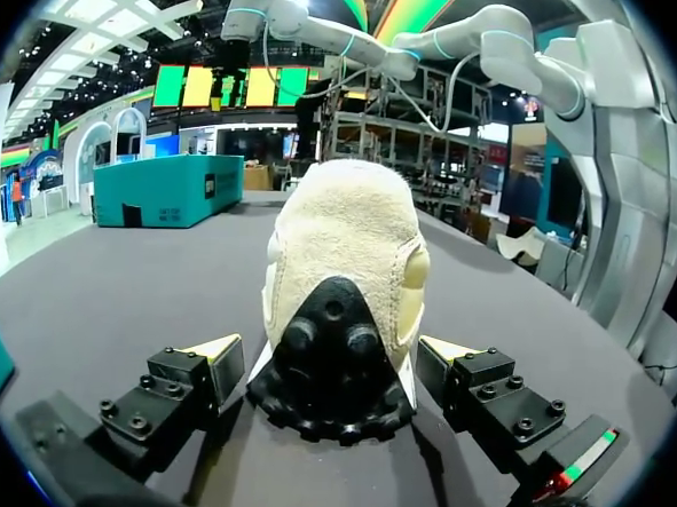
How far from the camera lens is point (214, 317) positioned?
177 mm

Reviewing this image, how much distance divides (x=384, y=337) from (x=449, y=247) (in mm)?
387

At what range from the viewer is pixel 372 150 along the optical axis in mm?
2226

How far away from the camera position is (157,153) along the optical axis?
4.551m

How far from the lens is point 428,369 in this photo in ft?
0.311

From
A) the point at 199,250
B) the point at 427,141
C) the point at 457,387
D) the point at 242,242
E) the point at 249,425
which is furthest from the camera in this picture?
the point at 427,141

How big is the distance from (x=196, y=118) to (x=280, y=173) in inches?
108.71

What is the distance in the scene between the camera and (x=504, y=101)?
3.030 m

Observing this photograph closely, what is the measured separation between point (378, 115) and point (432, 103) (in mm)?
600

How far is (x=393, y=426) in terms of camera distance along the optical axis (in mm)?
91

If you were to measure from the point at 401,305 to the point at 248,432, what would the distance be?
99 mm

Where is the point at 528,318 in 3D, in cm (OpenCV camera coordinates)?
(20.7, 7.2, 19.8)

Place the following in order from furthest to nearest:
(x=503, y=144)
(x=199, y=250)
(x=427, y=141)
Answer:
(x=503, y=144) > (x=427, y=141) > (x=199, y=250)

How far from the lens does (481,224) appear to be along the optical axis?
112.20 inches

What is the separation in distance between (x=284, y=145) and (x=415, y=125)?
10.693 feet

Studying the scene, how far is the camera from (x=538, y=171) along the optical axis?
253.4cm

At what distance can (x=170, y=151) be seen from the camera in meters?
4.571

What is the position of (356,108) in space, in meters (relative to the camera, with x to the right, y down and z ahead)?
(0.196, -1.594, 2.315)

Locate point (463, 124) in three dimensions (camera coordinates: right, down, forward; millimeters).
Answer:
(1458, -1521, 2276)

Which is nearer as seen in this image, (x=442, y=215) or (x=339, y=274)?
(x=339, y=274)

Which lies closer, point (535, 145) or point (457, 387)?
point (457, 387)

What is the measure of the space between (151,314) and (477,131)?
3.133 m

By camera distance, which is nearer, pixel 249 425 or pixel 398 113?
pixel 249 425
